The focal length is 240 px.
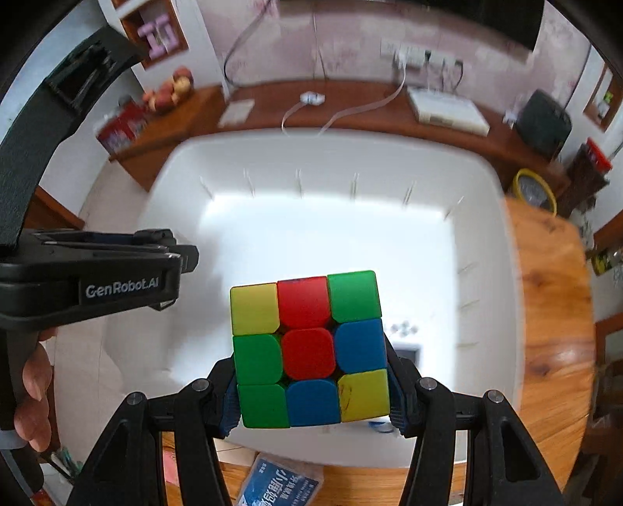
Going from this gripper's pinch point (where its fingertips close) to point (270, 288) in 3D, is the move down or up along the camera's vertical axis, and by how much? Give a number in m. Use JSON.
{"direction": "up", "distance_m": 0.032}

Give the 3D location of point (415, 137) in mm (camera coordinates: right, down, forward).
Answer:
(348, -479, 689)

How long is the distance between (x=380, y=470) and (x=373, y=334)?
7.10 inches

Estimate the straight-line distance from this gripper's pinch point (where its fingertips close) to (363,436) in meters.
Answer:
0.089

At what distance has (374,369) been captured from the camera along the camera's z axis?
0.235 feet

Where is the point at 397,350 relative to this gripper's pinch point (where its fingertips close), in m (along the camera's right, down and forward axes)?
(0.061, 0.021, 0.039)

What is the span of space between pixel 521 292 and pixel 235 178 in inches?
13.59

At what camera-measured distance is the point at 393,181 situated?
0.692ft

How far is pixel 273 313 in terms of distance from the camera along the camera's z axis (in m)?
0.077

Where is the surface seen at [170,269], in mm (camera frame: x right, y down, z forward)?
(-64, -2, 93)

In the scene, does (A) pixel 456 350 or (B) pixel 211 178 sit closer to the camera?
(A) pixel 456 350

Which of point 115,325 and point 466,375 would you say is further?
point 466,375

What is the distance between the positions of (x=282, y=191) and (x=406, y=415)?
23.8 cm

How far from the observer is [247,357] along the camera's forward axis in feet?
0.244

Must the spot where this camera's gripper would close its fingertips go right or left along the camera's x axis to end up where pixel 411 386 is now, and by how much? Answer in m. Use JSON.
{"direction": "right", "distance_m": 0.032}

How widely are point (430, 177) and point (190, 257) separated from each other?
0.695 feet

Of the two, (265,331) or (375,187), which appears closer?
(265,331)

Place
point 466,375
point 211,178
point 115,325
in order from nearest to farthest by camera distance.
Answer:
point 115,325, point 466,375, point 211,178

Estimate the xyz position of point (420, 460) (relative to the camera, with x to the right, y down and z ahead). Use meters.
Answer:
(0.026, 0.046, 0.042)

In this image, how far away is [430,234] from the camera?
22.4 cm

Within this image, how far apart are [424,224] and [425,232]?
0.010 meters

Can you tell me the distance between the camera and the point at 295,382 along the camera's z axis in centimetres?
7.2

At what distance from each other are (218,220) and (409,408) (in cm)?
25.1

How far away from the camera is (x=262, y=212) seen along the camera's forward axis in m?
0.246

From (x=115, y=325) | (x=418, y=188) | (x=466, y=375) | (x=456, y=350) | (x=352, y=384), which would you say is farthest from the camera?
(x=418, y=188)

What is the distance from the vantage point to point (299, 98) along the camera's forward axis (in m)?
0.763

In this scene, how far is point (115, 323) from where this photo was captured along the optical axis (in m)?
0.140
